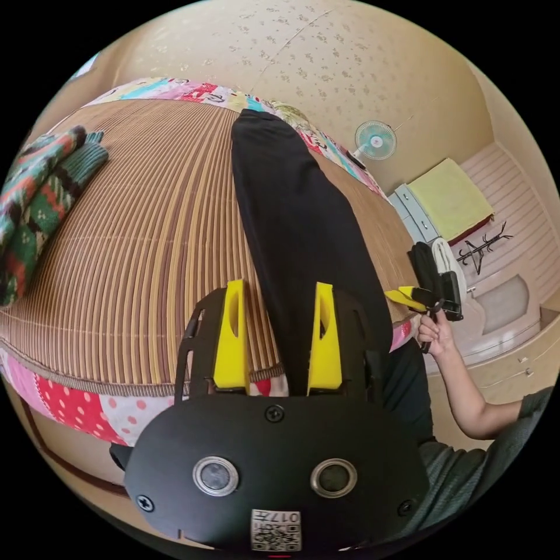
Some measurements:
> Does the spot at 229,154 fall at a range of less than 0.1m from the camera? Reply YES or NO.
NO
> How far from the camera would you say the spot at 340,168 is? I need it in m. Use a full sentence.
From where the picture was taken, the spot at 340,168 is about 0.736m away.
> Of the two, the spot at 423,216 and the spot at 349,147, which is closest to the camera? Use a full sentence.
In this photo, of the spot at 423,216 and the spot at 349,147, the one closer to the camera is the spot at 349,147.
> whether the spot at 171,396 is farther from the viewer than the spot at 168,179
Reply YES or NO.
NO
> The spot at 168,179 and the spot at 340,168: distance? I need it in m. Use a full sentence.
In the real scene, the spot at 168,179 and the spot at 340,168 are separated by 0.885m, point to point.
> How far into the scene is the spot at 226,216, counting from the camera? I need it in m. Use a full sentence.
Relative to the camera, the spot at 226,216 sits at a depth of 0.212m.
